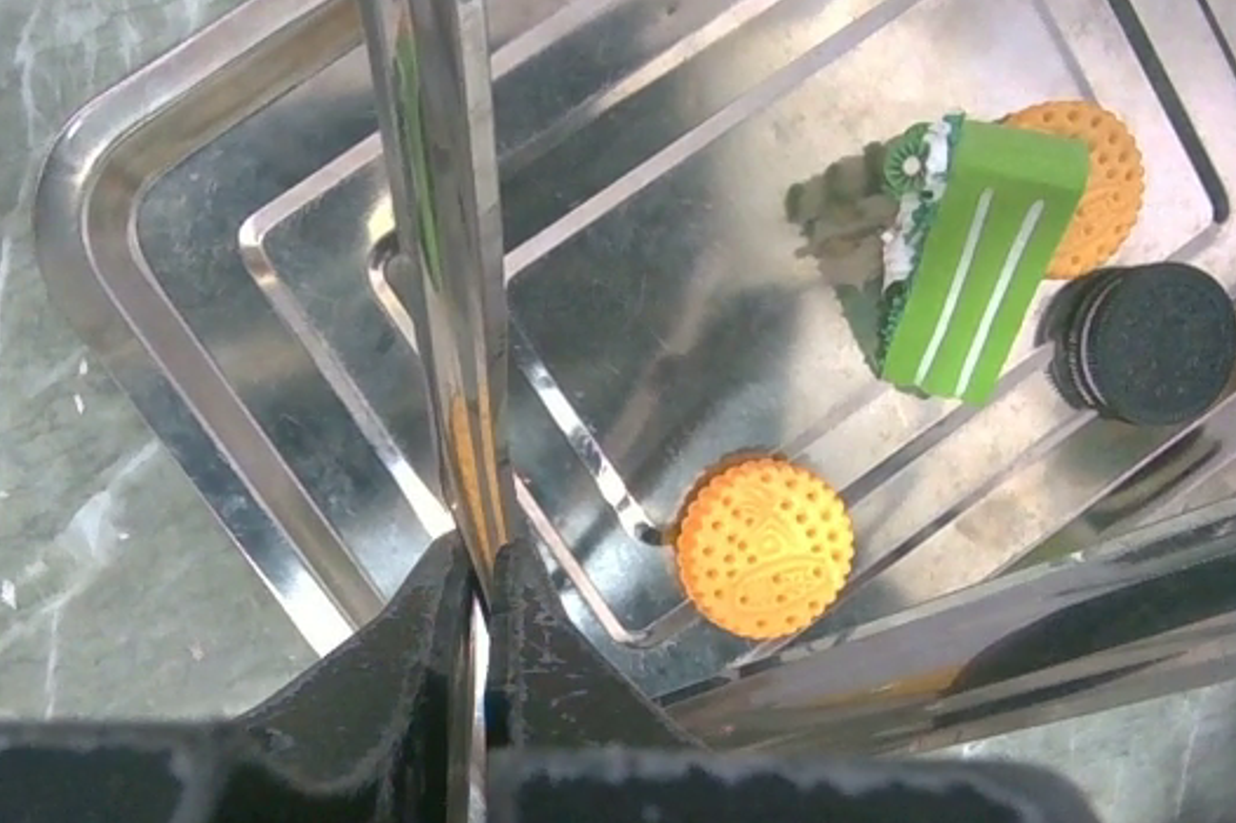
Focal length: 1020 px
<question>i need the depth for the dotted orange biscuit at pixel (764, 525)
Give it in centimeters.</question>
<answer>About 27.3 cm.</answer>
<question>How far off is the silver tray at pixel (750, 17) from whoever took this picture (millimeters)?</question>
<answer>About 271 mm.</answer>
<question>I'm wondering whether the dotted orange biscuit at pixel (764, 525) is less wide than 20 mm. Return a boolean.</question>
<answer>False</answer>
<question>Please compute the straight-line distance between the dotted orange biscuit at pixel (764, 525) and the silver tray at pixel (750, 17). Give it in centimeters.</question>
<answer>About 13.6 cm.</answer>
